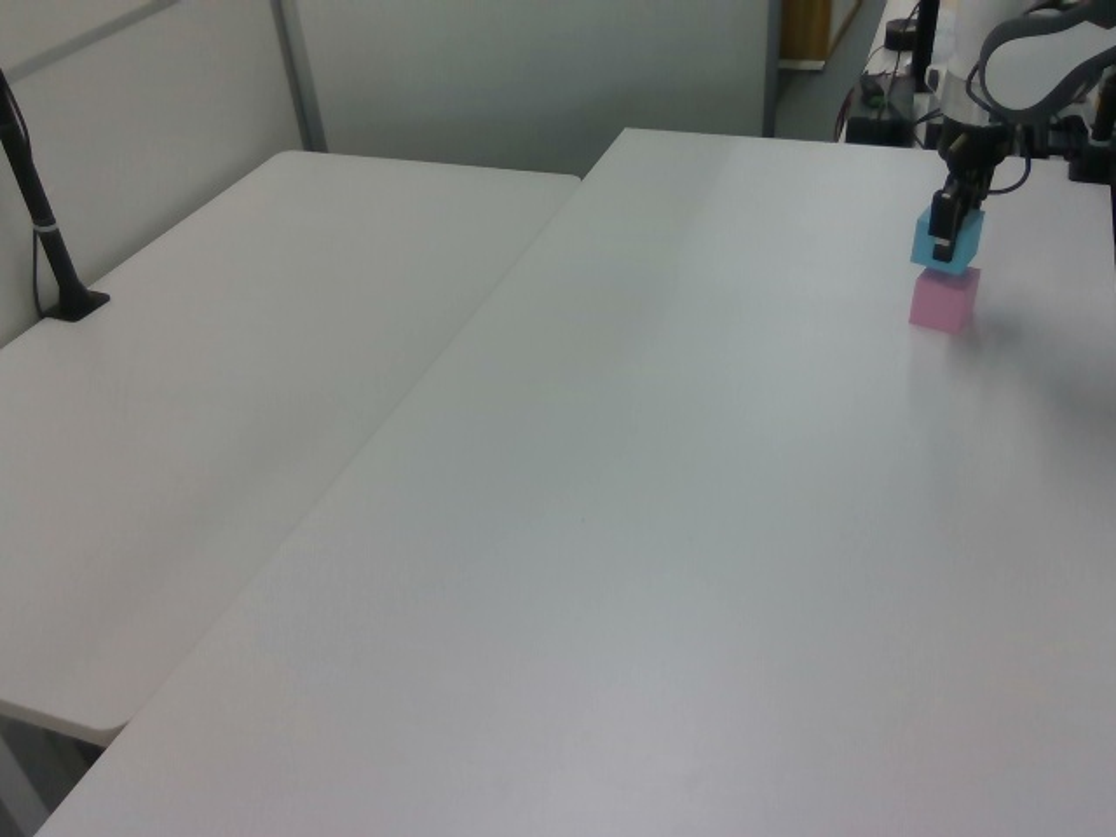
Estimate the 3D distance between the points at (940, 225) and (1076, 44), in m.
0.312
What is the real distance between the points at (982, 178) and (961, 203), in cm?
4.0
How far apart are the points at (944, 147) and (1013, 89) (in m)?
0.198
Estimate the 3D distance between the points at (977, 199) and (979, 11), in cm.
25.2
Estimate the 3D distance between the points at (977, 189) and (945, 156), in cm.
5.5
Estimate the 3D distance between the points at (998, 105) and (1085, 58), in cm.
9.0
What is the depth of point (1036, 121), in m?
1.041
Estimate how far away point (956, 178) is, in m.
1.219
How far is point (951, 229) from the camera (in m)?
1.231
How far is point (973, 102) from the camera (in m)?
1.151
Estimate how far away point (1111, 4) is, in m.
0.941
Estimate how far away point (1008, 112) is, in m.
1.042
